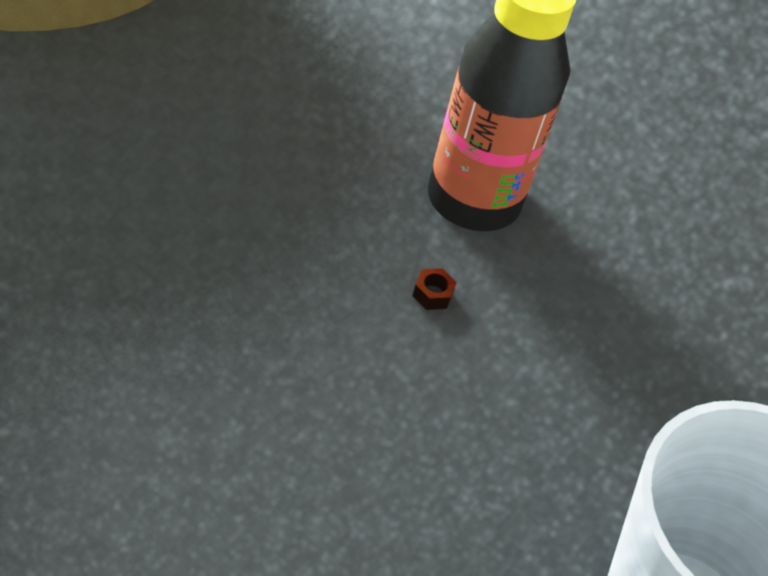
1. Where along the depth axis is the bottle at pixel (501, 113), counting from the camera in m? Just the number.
0.501
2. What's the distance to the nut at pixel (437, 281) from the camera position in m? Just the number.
0.528
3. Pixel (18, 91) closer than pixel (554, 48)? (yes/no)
no
